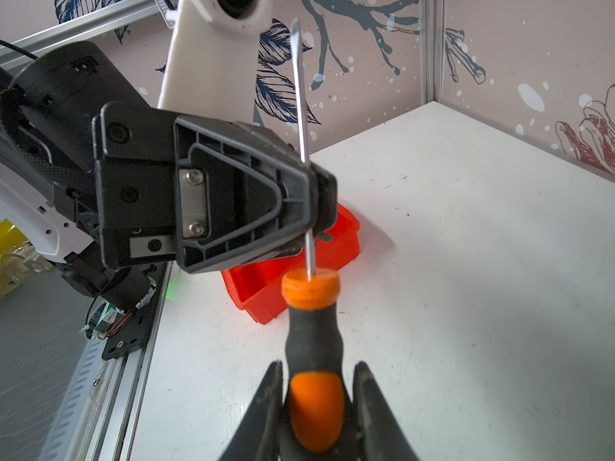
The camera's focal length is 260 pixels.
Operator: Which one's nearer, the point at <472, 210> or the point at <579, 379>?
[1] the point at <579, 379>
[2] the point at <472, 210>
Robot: 1
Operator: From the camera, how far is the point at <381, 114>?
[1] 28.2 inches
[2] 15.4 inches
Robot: 1
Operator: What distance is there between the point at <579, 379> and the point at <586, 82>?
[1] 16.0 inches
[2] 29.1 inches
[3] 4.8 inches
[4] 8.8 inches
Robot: 1
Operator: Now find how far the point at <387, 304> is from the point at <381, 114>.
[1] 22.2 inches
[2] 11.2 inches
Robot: 1
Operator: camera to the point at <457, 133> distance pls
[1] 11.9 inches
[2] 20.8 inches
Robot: 2
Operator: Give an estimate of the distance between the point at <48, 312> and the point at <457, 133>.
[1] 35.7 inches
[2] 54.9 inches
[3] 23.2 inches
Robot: 1
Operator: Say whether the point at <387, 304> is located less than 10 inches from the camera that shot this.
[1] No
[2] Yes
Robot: 1
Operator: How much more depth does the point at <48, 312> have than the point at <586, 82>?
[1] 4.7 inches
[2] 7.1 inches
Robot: 2
